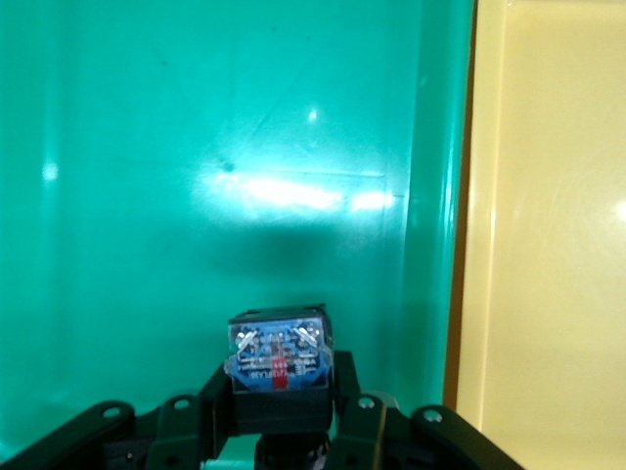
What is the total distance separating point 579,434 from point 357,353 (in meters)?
0.147

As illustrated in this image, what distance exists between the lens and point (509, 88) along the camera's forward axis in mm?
220

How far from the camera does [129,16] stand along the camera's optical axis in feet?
0.700

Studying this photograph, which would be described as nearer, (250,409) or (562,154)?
(250,409)

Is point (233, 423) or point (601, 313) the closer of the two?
point (233, 423)

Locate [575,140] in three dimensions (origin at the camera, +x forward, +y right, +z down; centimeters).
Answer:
(22.2, 15.4, -5.7)

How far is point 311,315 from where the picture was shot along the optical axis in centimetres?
13.1

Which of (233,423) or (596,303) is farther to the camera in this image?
(596,303)

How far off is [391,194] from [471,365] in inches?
4.11

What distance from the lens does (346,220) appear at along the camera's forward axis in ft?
0.730

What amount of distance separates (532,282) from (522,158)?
0.243 feet

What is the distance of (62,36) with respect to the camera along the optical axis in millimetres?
212

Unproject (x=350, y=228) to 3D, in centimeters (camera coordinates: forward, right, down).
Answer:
(22.3, 2.1, -0.5)

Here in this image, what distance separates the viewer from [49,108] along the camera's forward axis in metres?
0.214

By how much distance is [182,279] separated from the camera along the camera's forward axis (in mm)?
221

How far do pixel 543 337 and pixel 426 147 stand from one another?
134 millimetres

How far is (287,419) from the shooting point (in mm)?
127

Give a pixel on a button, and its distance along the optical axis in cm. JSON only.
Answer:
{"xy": [278, 354], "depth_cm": 12.9}
